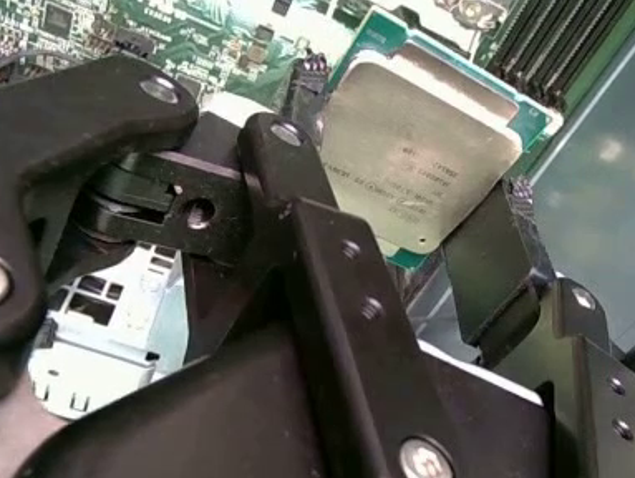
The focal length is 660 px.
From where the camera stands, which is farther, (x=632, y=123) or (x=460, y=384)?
(x=632, y=123)

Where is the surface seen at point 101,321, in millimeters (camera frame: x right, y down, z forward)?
(-97, 37, 299)

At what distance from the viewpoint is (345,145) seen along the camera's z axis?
148 mm

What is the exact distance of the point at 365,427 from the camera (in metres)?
0.066

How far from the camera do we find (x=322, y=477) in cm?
6.8

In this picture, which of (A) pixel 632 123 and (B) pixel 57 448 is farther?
(A) pixel 632 123

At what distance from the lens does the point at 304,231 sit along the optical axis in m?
0.091

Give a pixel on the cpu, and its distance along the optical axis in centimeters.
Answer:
[418,161], 15.0 centimeters

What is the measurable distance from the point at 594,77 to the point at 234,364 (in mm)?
262

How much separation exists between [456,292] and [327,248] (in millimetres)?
72

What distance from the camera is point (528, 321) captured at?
12.8 centimetres

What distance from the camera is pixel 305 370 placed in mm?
79

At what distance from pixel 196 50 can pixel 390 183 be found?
0.170m

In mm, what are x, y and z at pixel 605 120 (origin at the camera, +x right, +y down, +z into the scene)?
(121, -50, 273)

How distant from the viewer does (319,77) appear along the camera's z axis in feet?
0.470

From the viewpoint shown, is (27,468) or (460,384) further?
(460,384)

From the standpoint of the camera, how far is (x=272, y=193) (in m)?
0.101

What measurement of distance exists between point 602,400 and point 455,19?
0.689 feet
